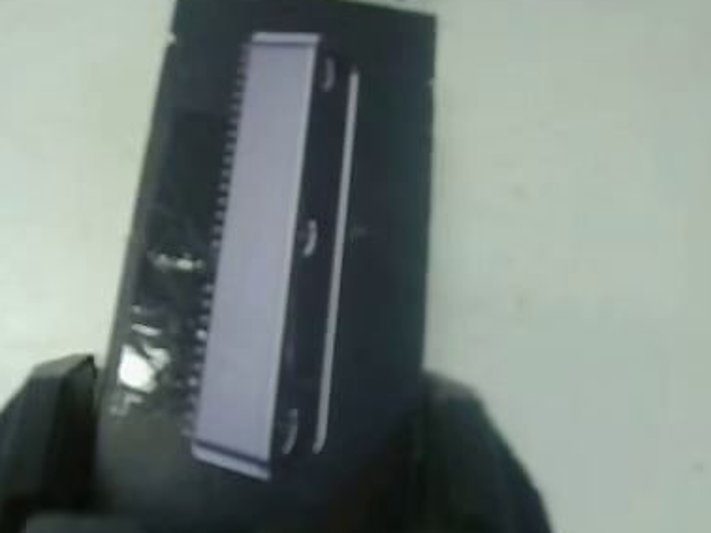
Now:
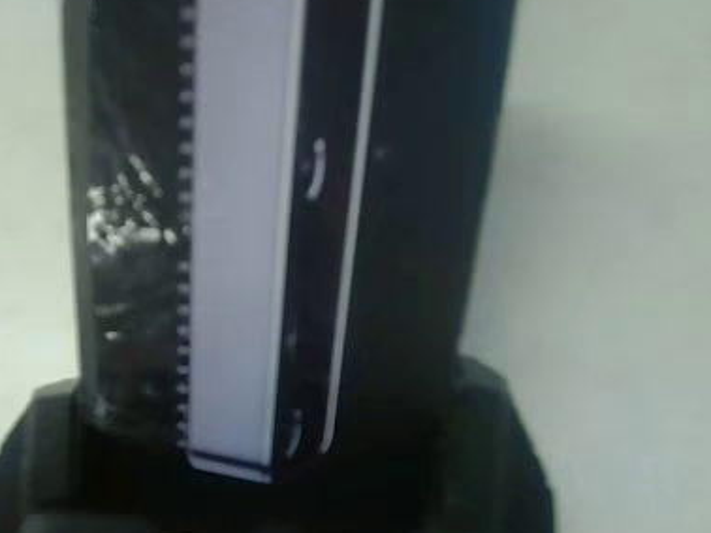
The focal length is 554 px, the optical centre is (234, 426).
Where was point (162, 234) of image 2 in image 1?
moved
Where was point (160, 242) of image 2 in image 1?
moved
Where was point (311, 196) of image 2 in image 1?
moved
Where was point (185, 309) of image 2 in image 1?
moved
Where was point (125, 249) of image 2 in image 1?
moved
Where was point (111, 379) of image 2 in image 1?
moved
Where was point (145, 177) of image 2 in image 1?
moved
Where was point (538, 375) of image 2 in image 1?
[488, 53]
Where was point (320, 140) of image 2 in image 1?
moved
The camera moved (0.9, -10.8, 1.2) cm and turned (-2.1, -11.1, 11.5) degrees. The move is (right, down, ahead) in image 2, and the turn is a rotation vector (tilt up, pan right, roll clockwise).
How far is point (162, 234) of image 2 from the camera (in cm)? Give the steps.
In image 1: it moved, so can't triangulate
Depth ≈ 7.1 cm
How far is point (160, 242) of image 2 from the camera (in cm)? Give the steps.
In image 1: it moved, so can't triangulate
Depth ≈ 7.1 cm
